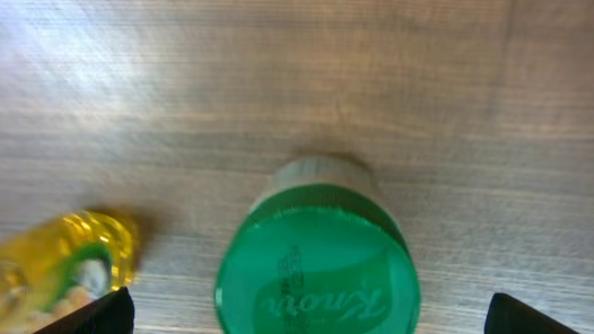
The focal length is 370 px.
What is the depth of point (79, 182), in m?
0.201
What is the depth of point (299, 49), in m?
0.177
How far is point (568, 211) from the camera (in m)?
0.188
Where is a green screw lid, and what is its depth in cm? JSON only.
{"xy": [319, 295], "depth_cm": 11.6}
